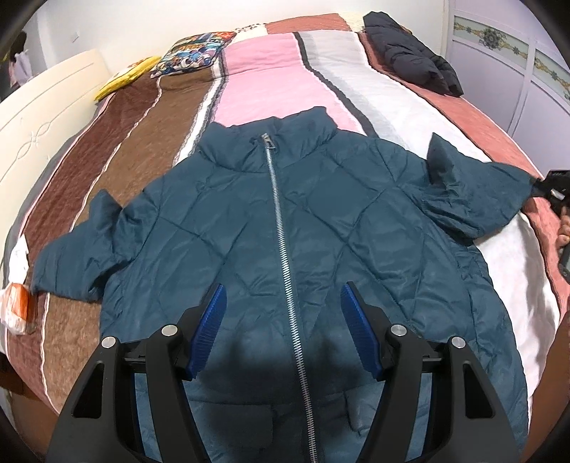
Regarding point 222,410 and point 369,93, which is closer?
point 222,410

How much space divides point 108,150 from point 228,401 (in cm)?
76.9

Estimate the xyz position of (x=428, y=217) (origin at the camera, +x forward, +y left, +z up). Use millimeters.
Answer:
(248, -193, 22)

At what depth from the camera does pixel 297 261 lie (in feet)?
0.76

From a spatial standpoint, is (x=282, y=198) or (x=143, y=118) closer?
(x=282, y=198)

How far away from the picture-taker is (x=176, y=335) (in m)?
0.07

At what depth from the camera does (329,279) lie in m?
0.22

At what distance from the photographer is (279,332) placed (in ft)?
0.64

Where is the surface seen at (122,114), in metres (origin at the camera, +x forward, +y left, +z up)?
(0.701, 0.735, 0.545)

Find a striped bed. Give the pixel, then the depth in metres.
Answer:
[270,74], 0.699 metres

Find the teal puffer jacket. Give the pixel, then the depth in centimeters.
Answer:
[249, 227], 26.0 centimeters

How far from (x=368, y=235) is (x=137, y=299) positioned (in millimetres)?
280

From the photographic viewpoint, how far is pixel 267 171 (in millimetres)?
311

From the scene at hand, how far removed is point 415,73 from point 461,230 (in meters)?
0.78

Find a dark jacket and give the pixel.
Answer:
(409, 57)

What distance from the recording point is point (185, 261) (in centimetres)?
23.8

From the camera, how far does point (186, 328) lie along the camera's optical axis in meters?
0.08

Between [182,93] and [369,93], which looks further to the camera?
[182,93]

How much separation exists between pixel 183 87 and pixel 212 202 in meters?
0.87

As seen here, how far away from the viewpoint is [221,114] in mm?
501
